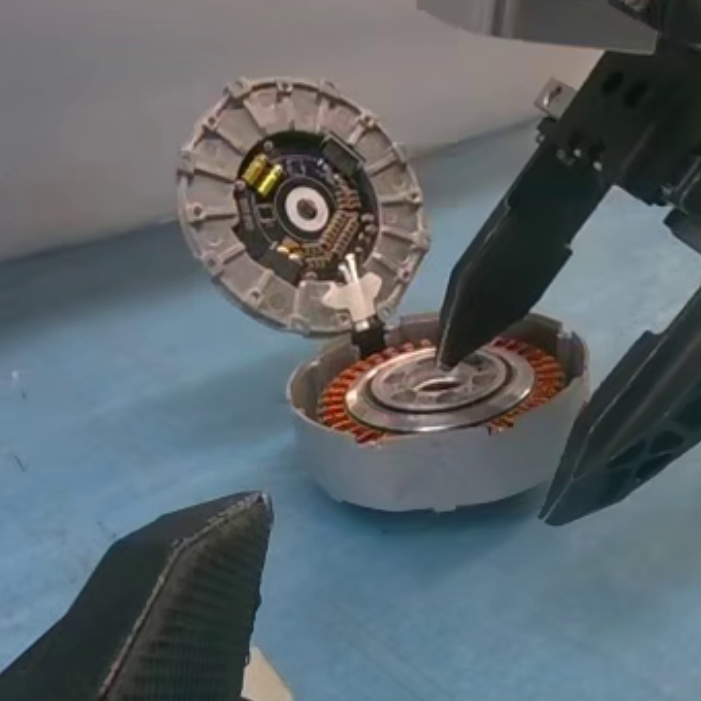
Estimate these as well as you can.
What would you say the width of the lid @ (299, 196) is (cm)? 8.5 cm.
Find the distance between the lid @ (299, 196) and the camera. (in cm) 27.0 cm.
